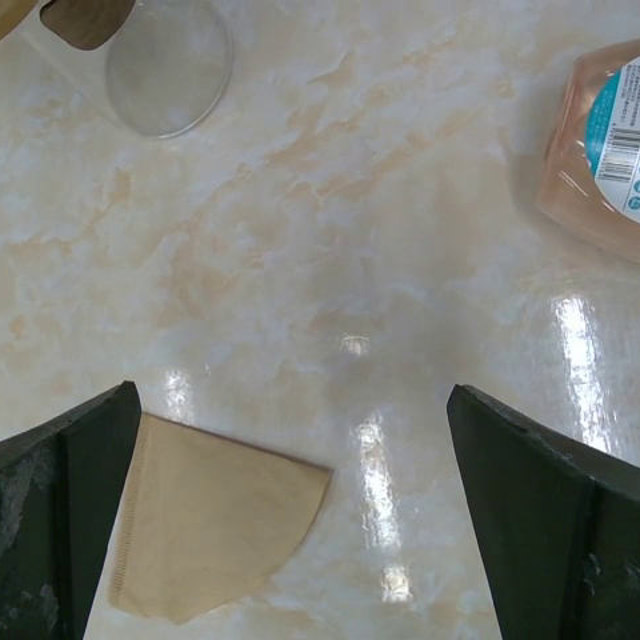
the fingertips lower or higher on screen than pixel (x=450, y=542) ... higher
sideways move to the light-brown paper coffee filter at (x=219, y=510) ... 4.4 cm to the left
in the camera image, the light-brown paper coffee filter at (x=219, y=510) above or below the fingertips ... below
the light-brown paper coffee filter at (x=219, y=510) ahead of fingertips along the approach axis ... 2.5 cm
